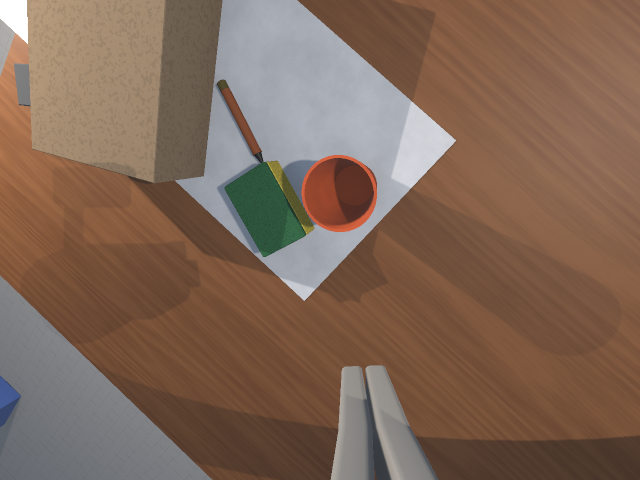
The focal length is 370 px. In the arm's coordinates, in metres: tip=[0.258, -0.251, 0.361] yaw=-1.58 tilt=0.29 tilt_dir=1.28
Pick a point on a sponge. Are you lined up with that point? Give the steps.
Sponge: pixel (269, 207)
Going straight down, the gripper lands at: (413, 203)
Offset right in the picture ~ -0.163 m
Offset up in the picture ~ 0.000 m
Picture right, in the arm's axes = (cos(yaw), sin(yaw)) = (cos(-1.58), sin(-1.58)) = (-0.009, -1.000)
Picture up, in the arm's axes = (-sin(yaw), cos(yaw)) = (1.000, -0.009)
Move = offset right * picture right + offset up * picture up = -0.163 * (-0.009, -1.000) + 0.000 * (1.000, -0.009) = (0.001, 0.163) m
Goal = tip + move = (0.258, -0.251) + (0.001, 0.163) = (0.259, -0.088) m
Distance to move = sqrt(0.001**2 + 0.163**2) = 0.163 m
Lined up (within 0.02 m)? 0.163 >= 0.02, so no
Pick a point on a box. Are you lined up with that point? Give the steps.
Box: pixel (124, 83)
Going straight down, the gripper lands at: (413, 203)
Offset right in the picture ~ -0.291 m
Offset up in the picture ~ 0.138 m
Picture right, in the arm's axes = (cos(yaw), sin(yaw)) = (cos(-1.58), sin(-1.58)) = (-0.009, -1.000)
Picture up, in the arm's axes = (-sin(yaw), cos(yaw)) = (1.000, -0.009)
Move = offset right * picture right + offset up * picture up = -0.291 * (-0.009, -1.000) + 0.138 * (1.000, -0.009) = (0.141, 0.290) m
Goal = tip + move = (0.258, -0.251) + (0.141, 0.290) = (0.399, 0.039) m
Distance to move = sqrt(0.141**2 + 0.290**2) = 0.322 m
Lined up (within 0.02 m)? 0.322 >= 0.02, so no
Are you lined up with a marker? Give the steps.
Marker: pixel (240, 119)
Going straight down, the gripper lands at: (413, 203)
Offset right in the picture ~ -0.206 m
Offset up in the picture ~ 0.103 m
Picture right, in the arm's axes = (cos(yaw), sin(yaw)) = (cos(-1.58), sin(-1.58)) = (-0.009, -1.000)
Picture up, in the arm's axes = (-sin(yaw), cos(yaw)) = (1.000, -0.009)
Move = offset right * picture right + offset up * picture up = -0.206 * (-0.009, -1.000) + 0.103 * (1.000, -0.009) = (0.105, 0.205) m
Goal = tip + move = (0.258, -0.251) + (0.105, 0.205) = (0.363, -0.046) m
Distance to move = sqrt(0.105**2 + 0.205**2) = 0.230 m
Lined up (within 0.02 m)? 0.230 >= 0.02, so no
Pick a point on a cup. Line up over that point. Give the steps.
Cup: pixel (339, 193)
Going straight down, the gripper lands at: (413, 203)
Offset right in the picture ~ -0.086 m
Offset up in the picture ~ 0.012 m
Picture right, in the arm's axes = (cos(yaw), sin(yaw)) = (cos(-1.58), sin(-1.58)) = (-0.009, -1.000)
Picture up, in the arm's axes = (-sin(yaw), cos(yaw)) = (1.000, -0.009)
Move = offset right * picture right + offset up * picture up = -0.086 * (-0.009, -1.000) + 0.012 * (1.000, -0.009) = (0.013, 0.086) m
Goal = tip + move = (0.258, -0.251) + (0.013, 0.086) = (0.271, -0.165) m
Distance to move = sqrt(0.013**2 + 0.086**2) = 0.087 m
Lined up before the move (within 0.02 m)? 0.087 >= 0.02, so no
